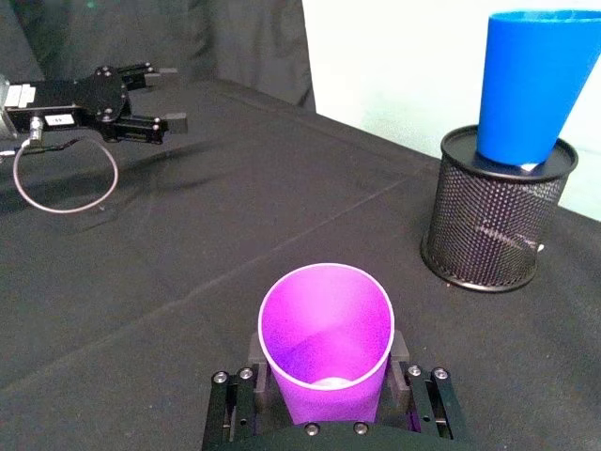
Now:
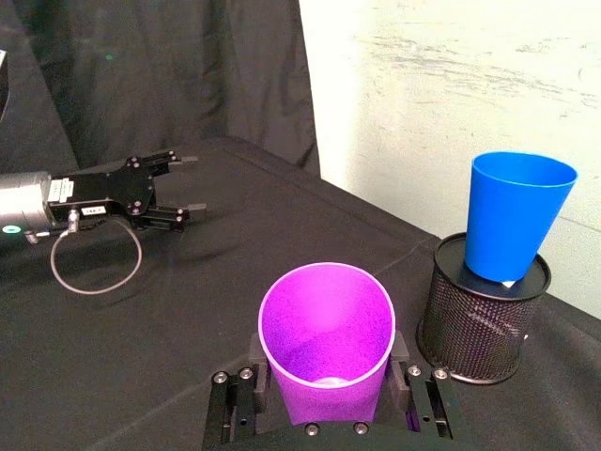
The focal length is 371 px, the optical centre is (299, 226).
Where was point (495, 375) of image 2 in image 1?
[509, 281]
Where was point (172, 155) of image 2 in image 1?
[148, 66]
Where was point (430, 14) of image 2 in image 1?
out of view
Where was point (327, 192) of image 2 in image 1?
[322, 124]
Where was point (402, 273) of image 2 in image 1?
[404, 194]
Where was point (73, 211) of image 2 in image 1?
[36, 119]
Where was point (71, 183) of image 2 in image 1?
[33, 89]
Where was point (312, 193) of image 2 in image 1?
[306, 125]
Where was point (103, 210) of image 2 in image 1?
[71, 120]
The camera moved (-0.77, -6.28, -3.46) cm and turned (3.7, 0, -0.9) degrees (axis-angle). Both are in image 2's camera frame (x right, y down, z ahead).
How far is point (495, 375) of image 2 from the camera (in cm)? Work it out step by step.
In image 1: (509, 281)
Lens distortion: small
Without the rotation = (509, 281) rotated by (-3.7, 0, 0.9) degrees = (510, 309)
Shift in y = 309 - 375 = -66 px
Pixels from centre = 309 - 226 = 83 px
Depth = (focal length * move down - pixels from centre * move ahead) / shift = (371 * (-6.28) - 83 * (-3.46)) / (-66) = (-2329.88 - (-287.18)) / (-66) = -2042.7 / (-66) = 30.9 cm
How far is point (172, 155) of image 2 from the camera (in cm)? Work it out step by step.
In image 1: (148, 66)
Lens distortion: small
Without the rotation = (148, 66) rotated by (-3.7, 0, 0.9) degrees = (154, 91)
Shift in y = 91 - 155 = -64 px
Pixels from centre = 91 - 226 = -135 px
Depth = (focal length * move down - pixels from centre * move ahead) / shift = (371 * (-6.28) - (-135) * (-3.46)) / (-64) = (-2329.88 - 467.1) / (-64) = -2796.98 / (-64) = 43.7 cm
